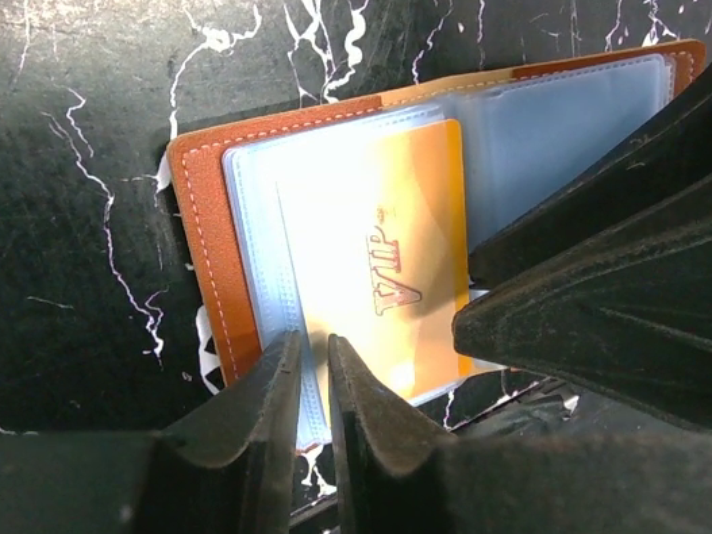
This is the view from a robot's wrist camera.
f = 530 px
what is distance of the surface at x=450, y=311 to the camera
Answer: About 16.7 cm.
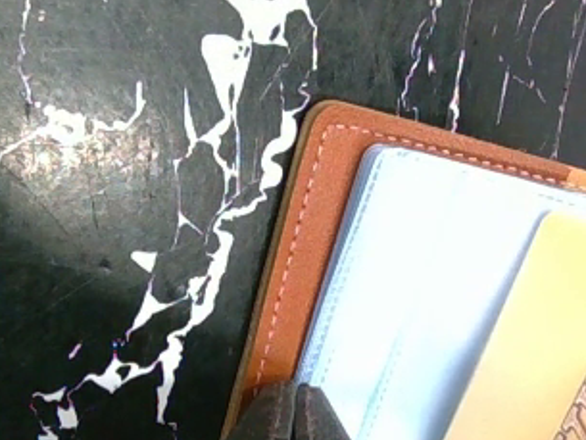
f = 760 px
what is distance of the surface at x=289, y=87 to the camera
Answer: About 13.0 cm.
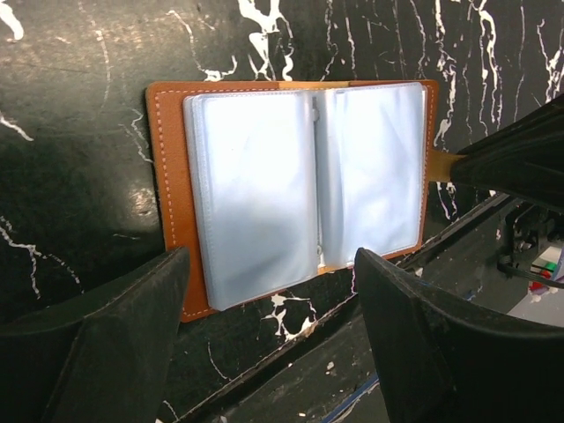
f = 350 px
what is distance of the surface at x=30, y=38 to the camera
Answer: About 11.1 cm.
